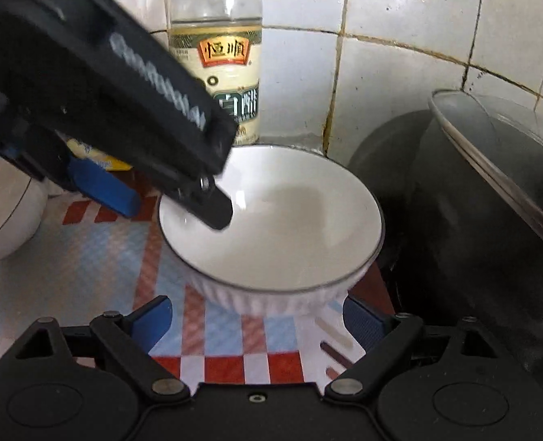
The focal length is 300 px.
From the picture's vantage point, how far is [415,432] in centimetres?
3.9

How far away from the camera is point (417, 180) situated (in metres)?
0.187

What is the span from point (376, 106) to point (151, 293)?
0.863 ft

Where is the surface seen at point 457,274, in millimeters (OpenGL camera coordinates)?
(103, -29, -142)

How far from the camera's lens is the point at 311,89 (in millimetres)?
262

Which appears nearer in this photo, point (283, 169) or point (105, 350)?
point (105, 350)

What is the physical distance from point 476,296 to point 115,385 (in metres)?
0.162

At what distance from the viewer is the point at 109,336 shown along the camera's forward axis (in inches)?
2.81

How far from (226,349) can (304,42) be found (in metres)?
0.247

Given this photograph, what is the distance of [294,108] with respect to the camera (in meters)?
0.274

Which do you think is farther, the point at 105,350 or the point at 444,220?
the point at 444,220

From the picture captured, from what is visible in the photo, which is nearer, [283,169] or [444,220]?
[444,220]

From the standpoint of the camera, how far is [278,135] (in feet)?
0.954

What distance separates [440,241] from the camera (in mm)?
154

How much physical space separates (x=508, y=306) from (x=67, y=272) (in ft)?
0.879

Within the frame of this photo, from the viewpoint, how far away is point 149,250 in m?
0.196

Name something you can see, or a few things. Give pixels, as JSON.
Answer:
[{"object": "white bowl", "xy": [282, 226]}]

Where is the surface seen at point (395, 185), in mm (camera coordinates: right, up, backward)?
(148, 42, -337)
